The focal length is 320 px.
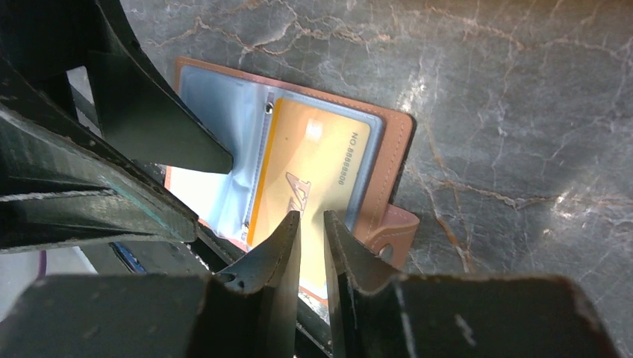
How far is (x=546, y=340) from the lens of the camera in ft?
0.096

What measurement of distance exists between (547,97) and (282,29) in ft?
0.411

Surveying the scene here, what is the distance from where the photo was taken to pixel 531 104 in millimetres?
115

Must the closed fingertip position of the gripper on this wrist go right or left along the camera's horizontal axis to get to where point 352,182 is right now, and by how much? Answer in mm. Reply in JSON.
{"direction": "right", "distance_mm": 19}

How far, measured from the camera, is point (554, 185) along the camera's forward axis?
0.114 meters

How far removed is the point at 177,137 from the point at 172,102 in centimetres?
2.0

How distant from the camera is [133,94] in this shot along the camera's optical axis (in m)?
0.169

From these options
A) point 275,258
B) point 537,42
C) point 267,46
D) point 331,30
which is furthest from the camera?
point 267,46

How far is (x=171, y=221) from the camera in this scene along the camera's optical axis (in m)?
0.133

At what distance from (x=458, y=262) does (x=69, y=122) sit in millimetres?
159

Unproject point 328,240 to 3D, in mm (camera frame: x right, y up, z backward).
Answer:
(4, -20, -106)

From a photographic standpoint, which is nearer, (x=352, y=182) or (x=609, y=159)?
(x=609, y=159)

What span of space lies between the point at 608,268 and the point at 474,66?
0.277 ft

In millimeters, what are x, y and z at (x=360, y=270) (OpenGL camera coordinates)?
(11, -22, -79)

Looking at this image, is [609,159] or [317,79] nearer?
[609,159]

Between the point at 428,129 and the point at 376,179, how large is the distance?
0.031 meters

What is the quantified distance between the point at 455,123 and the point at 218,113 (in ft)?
0.436

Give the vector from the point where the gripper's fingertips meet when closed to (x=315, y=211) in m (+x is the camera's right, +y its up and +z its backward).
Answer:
(0.001, 0.002, -0.012)

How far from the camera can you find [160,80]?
17.3cm

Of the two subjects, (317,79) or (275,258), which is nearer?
(275,258)

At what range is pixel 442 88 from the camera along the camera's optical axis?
0.428ft

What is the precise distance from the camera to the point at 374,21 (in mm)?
143

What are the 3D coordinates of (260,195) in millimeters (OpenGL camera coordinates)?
(-31, -9, -181)

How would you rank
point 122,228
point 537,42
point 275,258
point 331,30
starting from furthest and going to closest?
point 331,30 → point 122,228 → point 537,42 → point 275,258

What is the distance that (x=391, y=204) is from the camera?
5.74 inches

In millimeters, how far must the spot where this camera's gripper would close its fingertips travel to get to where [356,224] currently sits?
21

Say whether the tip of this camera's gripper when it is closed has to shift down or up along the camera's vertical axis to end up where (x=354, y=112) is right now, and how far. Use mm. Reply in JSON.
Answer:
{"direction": "up", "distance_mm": 48}
